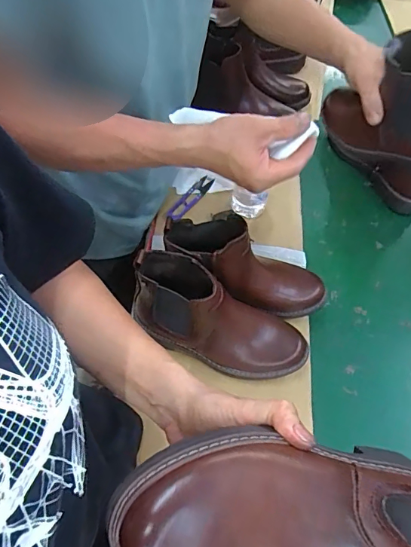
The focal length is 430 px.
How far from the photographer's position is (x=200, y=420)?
1.084 ft

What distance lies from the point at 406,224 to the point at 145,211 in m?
0.46

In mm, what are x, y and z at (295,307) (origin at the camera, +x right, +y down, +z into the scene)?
(126, 46, 612)

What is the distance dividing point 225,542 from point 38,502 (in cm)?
11.4

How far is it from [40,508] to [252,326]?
1.215 feet

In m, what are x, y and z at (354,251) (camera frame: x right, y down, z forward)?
(0.253, -0.039, 0.738)

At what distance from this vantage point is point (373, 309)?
2.242 feet

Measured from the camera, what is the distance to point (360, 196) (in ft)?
2.72

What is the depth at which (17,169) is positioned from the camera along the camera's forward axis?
0.29m

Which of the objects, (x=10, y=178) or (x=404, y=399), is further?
(x=404, y=399)

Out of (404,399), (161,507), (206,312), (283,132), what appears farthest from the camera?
(404,399)

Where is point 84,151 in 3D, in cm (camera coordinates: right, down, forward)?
(-12.7, -12.7, 44.2)

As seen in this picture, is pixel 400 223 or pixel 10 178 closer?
pixel 10 178

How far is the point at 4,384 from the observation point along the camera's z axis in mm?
218

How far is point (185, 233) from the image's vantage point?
54.8cm

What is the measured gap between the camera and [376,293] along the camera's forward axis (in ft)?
2.28

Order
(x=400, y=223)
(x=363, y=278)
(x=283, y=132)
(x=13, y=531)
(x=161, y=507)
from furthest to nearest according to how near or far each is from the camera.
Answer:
(x=400, y=223)
(x=363, y=278)
(x=283, y=132)
(x=161, y=507)
(x=13, y=531)

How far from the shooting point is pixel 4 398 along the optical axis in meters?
0.22

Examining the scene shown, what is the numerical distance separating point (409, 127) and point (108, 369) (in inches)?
17.95

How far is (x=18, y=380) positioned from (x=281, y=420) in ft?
0.58

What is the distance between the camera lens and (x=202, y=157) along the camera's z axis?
1.447 ft

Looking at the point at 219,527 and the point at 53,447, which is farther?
the point at 219,527

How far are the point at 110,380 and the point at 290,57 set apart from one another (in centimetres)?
78.0
